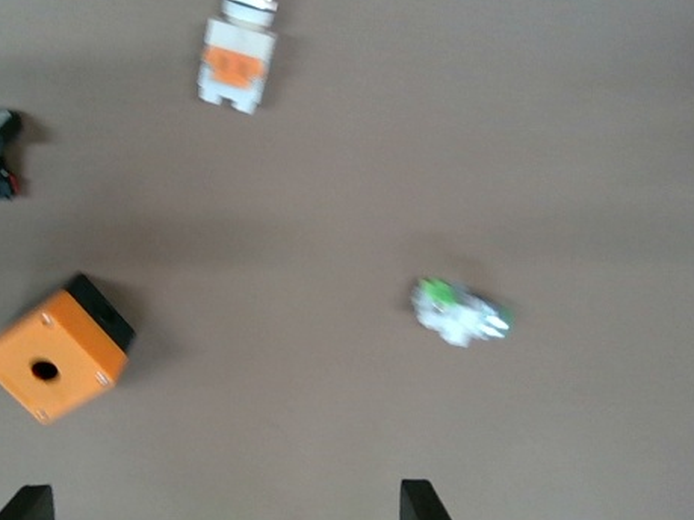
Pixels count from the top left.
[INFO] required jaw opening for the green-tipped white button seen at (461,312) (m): 0.040
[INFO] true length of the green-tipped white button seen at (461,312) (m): 0.071
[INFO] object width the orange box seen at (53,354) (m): 0.099
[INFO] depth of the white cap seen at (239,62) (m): 0.348
